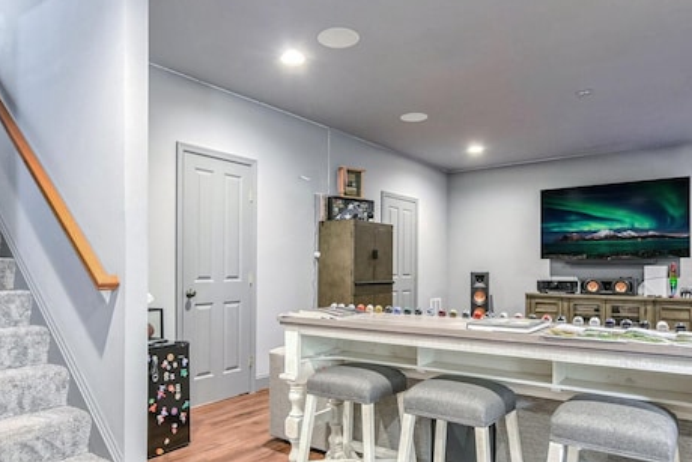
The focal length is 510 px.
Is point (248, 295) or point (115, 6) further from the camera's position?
point (248, 295)

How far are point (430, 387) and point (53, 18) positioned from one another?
2.86 metres

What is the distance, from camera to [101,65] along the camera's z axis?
2.51 m

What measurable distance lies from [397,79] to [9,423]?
3.40 metres

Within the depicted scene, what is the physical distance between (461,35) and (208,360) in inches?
118

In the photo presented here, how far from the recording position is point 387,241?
5583 millimetres

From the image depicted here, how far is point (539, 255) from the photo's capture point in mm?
7154

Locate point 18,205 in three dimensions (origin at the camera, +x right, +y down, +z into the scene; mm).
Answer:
(-2046, -159, 3024)

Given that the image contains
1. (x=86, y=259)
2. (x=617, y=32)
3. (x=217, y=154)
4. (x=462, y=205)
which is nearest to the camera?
(x=86, y=259)

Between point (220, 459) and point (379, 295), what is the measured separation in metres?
2.83

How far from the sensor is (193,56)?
356cm

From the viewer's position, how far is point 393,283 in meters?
5.92

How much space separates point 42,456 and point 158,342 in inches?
36.0

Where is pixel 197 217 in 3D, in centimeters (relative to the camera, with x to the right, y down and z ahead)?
(-119, -11, 397)

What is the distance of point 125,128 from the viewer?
2394 mm

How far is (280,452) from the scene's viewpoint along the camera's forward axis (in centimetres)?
306

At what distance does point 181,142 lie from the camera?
3.87 m

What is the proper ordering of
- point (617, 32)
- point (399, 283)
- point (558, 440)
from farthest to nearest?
point (399, 283), point (617, 32), point (558, 440)

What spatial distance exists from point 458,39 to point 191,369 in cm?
305

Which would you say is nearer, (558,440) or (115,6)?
(558,440)

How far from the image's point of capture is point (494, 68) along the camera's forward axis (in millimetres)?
3866

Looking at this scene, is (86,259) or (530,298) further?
(530,298)

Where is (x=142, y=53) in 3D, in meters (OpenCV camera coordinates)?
(-1.03, -0.90, 2.49)
